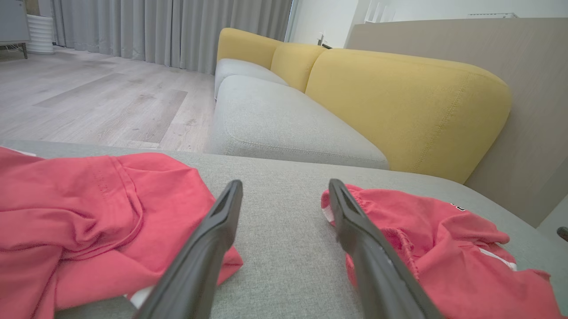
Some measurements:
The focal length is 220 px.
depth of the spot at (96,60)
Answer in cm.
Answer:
226.9 cm
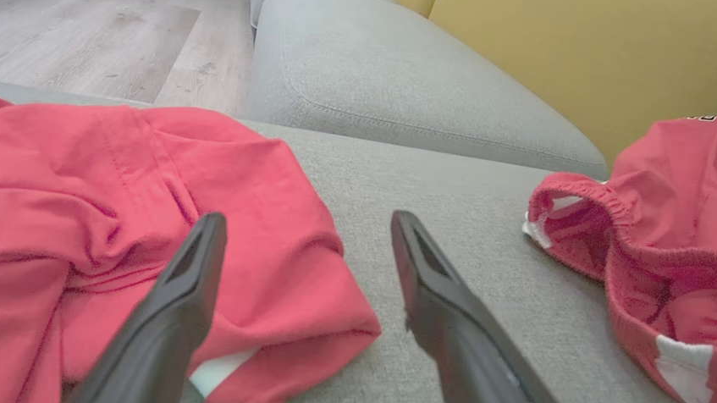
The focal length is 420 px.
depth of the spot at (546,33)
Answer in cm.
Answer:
97.0 cm
